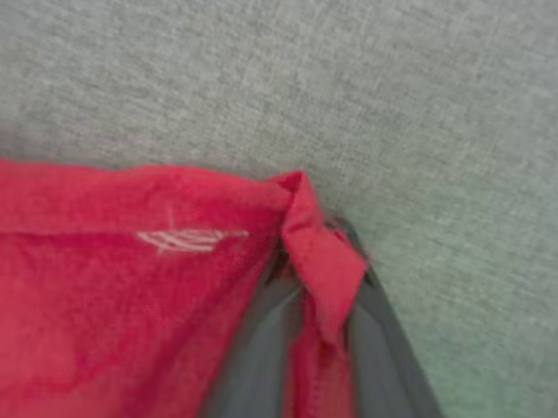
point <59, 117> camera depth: 87 millimeters.
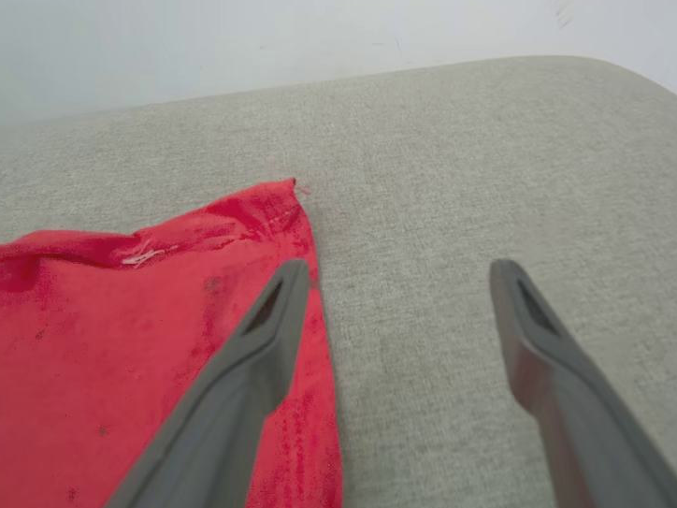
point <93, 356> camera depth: 179 millimeters.
